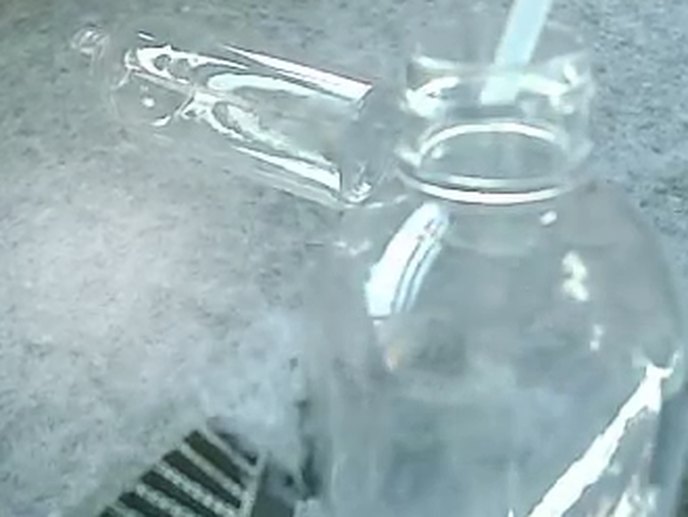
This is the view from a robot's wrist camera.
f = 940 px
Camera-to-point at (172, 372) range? 24.7 centimeters
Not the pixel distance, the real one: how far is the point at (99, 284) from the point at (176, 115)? 6.8 centimeters
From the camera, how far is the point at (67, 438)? 23.4 centimeters
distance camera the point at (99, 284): 26.9 centimeters
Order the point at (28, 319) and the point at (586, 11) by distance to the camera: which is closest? the point at (28, 319)
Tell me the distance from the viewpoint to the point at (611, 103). 32.1 centimeters
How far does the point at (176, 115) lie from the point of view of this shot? 30.6 centimeters
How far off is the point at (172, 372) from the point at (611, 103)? 17.7 centimeters
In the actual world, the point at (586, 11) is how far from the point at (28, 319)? 23.6 centimeters
